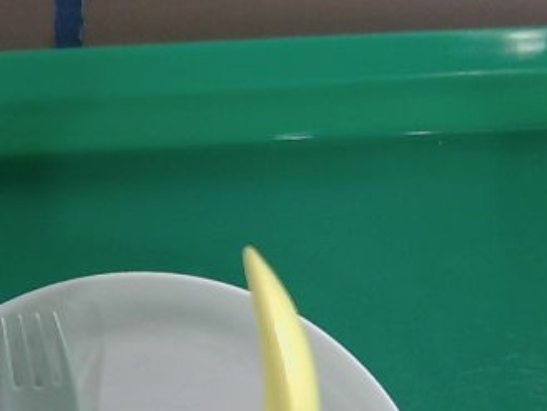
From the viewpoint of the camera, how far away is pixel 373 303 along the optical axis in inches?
10.14

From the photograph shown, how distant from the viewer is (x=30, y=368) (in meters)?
0.225

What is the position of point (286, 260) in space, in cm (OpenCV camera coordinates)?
(0.4, 1.8, 25.5)

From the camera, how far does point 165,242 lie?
249 mm

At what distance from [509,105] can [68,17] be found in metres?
0.144

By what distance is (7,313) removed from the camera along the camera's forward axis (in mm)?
218

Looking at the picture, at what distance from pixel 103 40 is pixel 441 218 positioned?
126 mm

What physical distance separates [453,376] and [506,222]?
54 millimetres

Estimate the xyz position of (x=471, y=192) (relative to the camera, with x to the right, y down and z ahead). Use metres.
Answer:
(0.065, -0.004, 0.265)

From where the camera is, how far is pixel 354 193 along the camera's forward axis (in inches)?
10.22

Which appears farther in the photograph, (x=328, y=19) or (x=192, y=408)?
(x=328, y=19)

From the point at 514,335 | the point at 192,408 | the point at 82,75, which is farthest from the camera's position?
the point at 514,335

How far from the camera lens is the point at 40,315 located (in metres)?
0.222

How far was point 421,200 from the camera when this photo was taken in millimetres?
263

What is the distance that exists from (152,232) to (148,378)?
4.7cm

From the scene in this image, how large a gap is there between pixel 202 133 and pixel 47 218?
0.057 m

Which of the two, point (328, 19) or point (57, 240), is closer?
point (57, 240)

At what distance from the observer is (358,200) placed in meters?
0.260

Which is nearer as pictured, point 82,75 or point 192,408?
point 82,75

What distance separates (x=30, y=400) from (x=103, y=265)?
48 millimetres

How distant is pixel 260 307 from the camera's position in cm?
16.2

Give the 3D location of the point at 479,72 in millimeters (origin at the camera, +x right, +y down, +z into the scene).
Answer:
(60, -39, 236)

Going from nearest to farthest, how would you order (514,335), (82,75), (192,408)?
1. (82,75)
2. (192,408)
3. (514,335)
